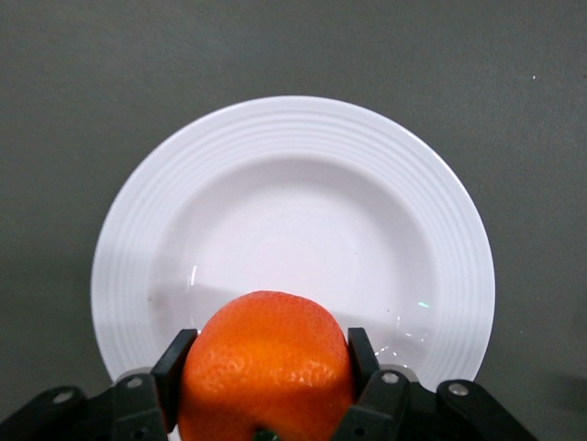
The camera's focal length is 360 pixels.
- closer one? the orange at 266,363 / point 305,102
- The orange at 266,363.
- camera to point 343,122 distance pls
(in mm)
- 187 mm.
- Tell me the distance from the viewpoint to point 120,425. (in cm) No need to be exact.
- 9 cm.
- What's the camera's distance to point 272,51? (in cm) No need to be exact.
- 21 cm.
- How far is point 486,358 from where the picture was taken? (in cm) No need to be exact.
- 23 cm.
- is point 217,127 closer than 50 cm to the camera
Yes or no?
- Yes.
